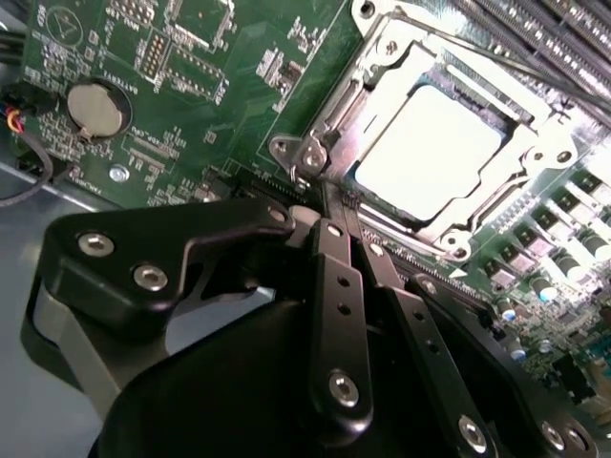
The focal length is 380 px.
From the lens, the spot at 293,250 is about 0.109 m away.
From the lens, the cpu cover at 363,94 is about 0.130 m away.
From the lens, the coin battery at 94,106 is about 0.137 m away.
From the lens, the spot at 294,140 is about 0.146 m away.
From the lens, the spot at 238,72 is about 0.134 m away.
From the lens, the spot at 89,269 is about 0.066 m away.
